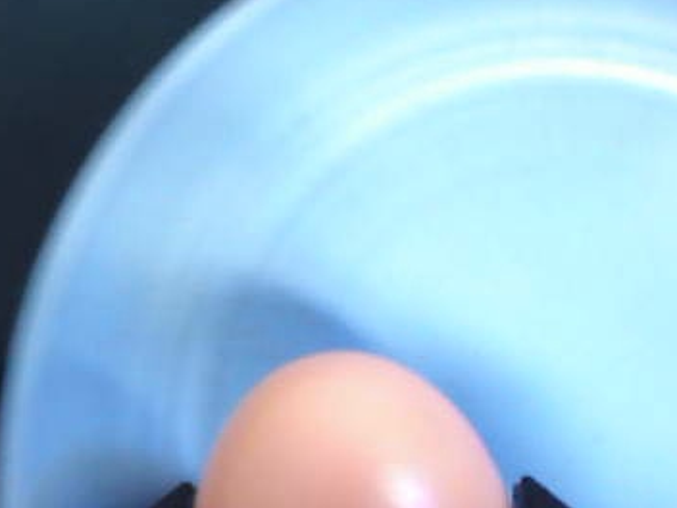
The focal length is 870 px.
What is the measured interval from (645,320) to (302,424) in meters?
0.094

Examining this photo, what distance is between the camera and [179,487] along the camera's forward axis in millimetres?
122

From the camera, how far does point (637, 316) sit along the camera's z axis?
0.570ft

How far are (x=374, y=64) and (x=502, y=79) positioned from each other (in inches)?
1.10

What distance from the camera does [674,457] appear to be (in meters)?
0.166

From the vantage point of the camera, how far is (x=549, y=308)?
174 mm

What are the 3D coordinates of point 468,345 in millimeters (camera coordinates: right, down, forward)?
(26, 18, 173)

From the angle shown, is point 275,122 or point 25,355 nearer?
point 25,355

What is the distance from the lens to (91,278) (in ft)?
0.508

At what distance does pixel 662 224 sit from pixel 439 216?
46mm

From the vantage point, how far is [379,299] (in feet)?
0.584

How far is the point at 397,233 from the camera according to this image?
18.1 centimetres

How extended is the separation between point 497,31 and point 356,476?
0.111 metres

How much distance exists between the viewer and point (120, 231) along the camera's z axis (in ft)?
0.519

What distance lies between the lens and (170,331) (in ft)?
0.547

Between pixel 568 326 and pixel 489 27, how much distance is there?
63mm

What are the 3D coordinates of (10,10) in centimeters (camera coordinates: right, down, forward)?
(-8.8, -6.6, 24.4)

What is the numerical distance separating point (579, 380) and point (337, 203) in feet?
0.198

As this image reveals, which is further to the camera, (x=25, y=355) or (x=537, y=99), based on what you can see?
(x=537, y=99)

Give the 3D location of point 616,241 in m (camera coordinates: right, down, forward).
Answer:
(0.057, -0.003, 0.179)
